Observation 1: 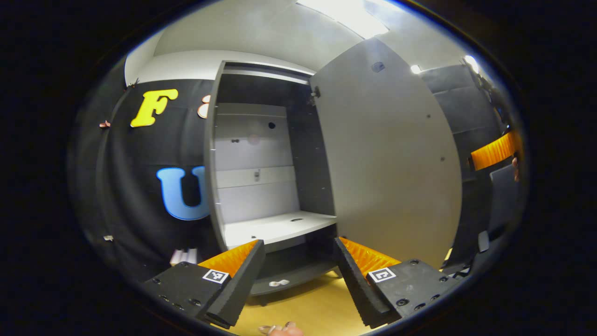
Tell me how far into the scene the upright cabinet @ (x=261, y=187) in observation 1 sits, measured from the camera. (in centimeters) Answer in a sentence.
Along the camera's viewing axis, the upright cabinet @ (x=261, y=187) in observation 1 is 63.8 cm out.
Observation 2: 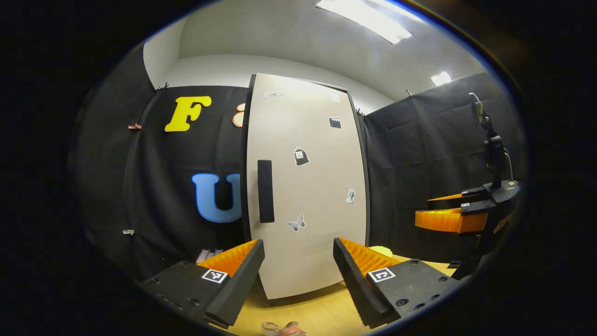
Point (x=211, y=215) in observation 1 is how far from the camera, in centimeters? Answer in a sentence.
Measured from the camera, point (x=211, y=215) in observation 1 is 26.3 cm away.
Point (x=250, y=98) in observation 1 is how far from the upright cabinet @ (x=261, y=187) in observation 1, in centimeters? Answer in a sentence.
The vector from the upright cabinet @ (x=261, y=187) in observation 1 to point (x=250, y=98) in observation 1 has a length of 47.2 cm.
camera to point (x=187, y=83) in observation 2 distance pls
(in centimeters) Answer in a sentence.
In camera coordinates, point (x=187, y=83) in observation 2 has a depth of 74.8 cm.
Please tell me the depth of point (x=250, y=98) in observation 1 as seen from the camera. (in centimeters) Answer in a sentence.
Measured from the camera, point (x=250, y=98) in observation 1 is 59.9 cm away.
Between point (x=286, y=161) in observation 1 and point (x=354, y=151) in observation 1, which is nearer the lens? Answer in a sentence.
Of point (x=354, y=151) in observation 1 and point (x=286, y=161) in observation 1, the camera is closer to point (x=354, y=151) in observation 1.
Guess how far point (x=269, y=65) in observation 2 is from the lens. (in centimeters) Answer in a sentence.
The camera's distance to point (x=269, y=65) in observation 2 comes out to 106.5 cm.
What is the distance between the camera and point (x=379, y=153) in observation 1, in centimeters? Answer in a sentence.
The picture puts point (x=379, y=153) in observation 1 at a depth of 31.7 cm.
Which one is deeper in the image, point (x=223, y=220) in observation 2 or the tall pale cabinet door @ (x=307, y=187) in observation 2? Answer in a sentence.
Of the two, the tall pale cabinet door @ (x=307, y=187) in observation 2 and point (x=223, y=220) in observation 2, the farther is point (x=223, y=220) in observation 2.
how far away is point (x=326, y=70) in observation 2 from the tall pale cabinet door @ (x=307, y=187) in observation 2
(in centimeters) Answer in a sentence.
The vector from the tall pale cabinet door @ (x=307, y=187) in observation 2 to point (x=326, y=70) in observation 2 has a length of 164.6 cm.
